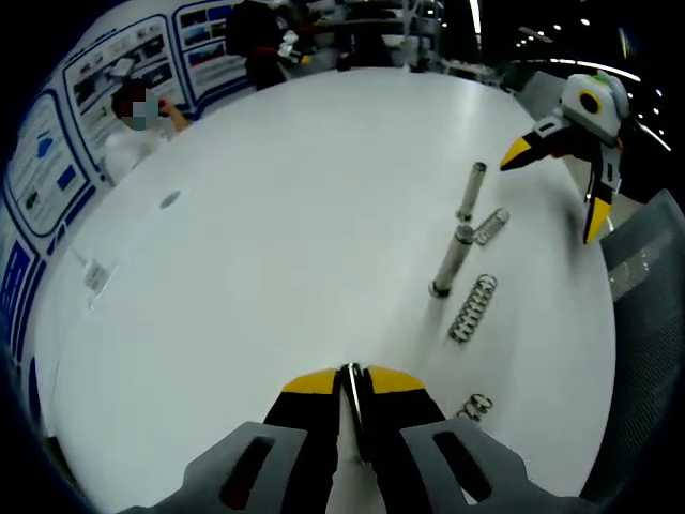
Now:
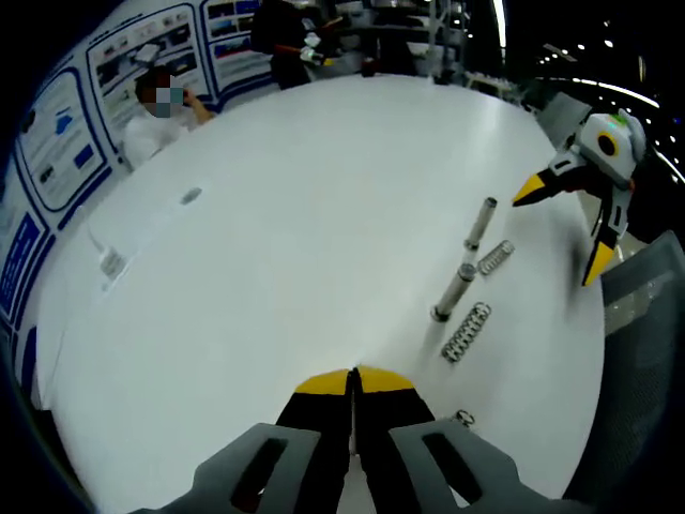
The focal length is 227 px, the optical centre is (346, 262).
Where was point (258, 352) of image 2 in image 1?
[244, 351]
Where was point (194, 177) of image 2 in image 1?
[174, 183]
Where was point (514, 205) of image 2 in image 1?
[502, 169]
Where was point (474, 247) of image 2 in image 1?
[467, 218]
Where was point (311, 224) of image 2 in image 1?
[293, 211]
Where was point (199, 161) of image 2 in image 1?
[178, 166]
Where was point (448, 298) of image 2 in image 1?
[447, 269]
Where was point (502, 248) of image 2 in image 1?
[497, 216]
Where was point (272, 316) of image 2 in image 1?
[256, 310]
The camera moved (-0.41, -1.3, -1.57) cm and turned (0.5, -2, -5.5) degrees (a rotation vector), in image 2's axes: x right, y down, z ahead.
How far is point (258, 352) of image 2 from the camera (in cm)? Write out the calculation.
Match in image 1: (244, 351)
Lens distortion: too large to triangulate
Estimated depth ≈ 15.2 cm
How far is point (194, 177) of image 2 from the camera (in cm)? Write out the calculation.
Match in image 1: (174, 183)
Lens distortion: too large to triangulate
Estimated depth ≈ 33.5 cm
